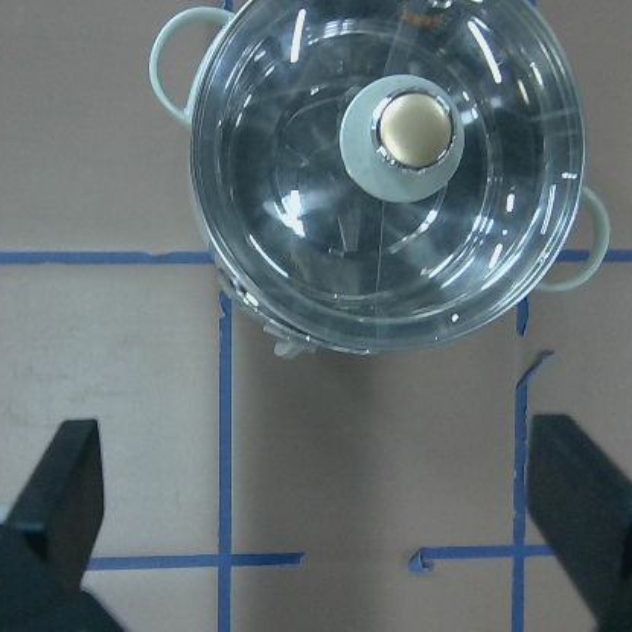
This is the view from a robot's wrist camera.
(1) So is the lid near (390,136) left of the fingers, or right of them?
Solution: Right.
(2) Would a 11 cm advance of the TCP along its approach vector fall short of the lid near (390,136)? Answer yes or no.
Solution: Yes.
